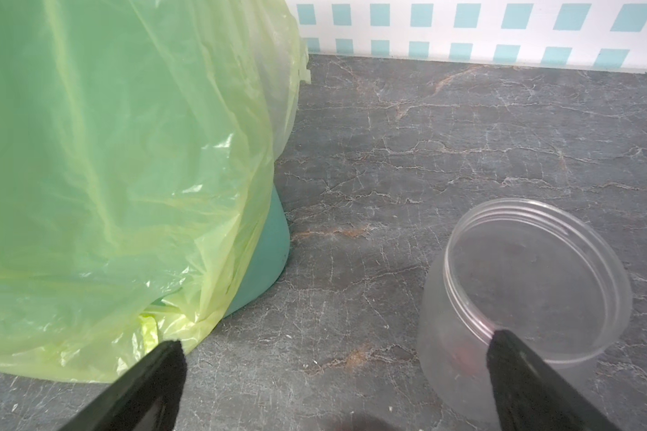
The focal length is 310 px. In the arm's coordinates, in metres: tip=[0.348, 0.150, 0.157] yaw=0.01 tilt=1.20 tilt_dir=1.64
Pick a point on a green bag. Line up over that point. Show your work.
Green bag: pixel (86, 137)
Where the gripper would land: (362, 429)
Error right in the image: about -0.078 m
Error up in the image: about 0.057 m
Image right, in the arm's axes = (cos(yaw), sin(yaw)) = (cos(0.01), sin(0.01)) = (1.000, 0.010)
Image up, in the arm's axes = (-sin(yaw), cos(yaw)) = (-0.010, 1.000)
Move = error right * image right + error up * image up = -0.078 * (1.000, 0.010) + 0.057 * (-0.010, 1.000) = (-0.079, 0.056) m
New position = tip + move = (0.348, 0.150) + (-0.079, 0.056) = (0.269, 0.206) m
Distance to move = sqrt((-0.079)^2 + 0.056^2) = 0.097 m
Lined up before the move (within 0.02 m)? 0.097 >= 0.02, so no
